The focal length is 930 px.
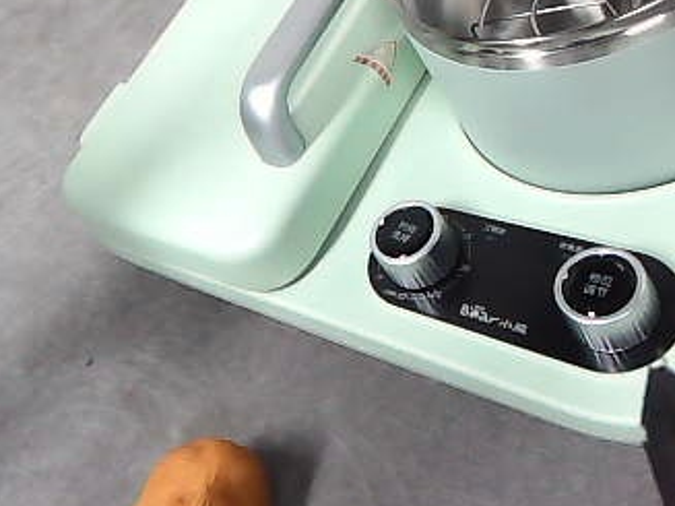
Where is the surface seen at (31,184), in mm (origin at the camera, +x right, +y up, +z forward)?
(-223, 50, 670)

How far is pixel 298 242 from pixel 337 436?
95 millimetres

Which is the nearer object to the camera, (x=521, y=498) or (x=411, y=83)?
(x=521, y=498)

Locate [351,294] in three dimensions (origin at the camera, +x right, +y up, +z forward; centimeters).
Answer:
(0.6, -1.8, 41.2)

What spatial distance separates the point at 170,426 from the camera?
0.492 m

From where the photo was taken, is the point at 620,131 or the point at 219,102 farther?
the point at 219,102

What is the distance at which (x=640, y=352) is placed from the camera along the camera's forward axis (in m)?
0.340

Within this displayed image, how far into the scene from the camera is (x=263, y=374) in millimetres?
483

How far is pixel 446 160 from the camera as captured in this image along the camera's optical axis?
429 mm

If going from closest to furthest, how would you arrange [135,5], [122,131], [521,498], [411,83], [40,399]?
1. [521,498]
2. [411,83]
3. [122,131]
4. [40,399]
5. [135,5]

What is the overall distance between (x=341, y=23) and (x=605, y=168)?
0.147 m

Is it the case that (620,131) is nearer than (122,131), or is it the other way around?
(620,131)

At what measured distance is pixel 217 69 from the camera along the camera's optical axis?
0.489m

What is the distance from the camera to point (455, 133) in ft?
1.431

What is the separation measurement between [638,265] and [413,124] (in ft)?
0.482

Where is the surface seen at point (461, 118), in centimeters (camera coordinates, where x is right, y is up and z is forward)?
(5.4, 5.8, 40.1)

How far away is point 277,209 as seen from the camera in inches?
16.40

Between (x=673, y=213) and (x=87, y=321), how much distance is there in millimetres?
349

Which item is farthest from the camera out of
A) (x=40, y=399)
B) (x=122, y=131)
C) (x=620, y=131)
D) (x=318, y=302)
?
(x=40, y=399)

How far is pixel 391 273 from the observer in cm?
39.4

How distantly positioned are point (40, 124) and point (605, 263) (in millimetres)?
501

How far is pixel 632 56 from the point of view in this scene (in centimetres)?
31.8

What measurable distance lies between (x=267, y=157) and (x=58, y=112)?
34.3 cm
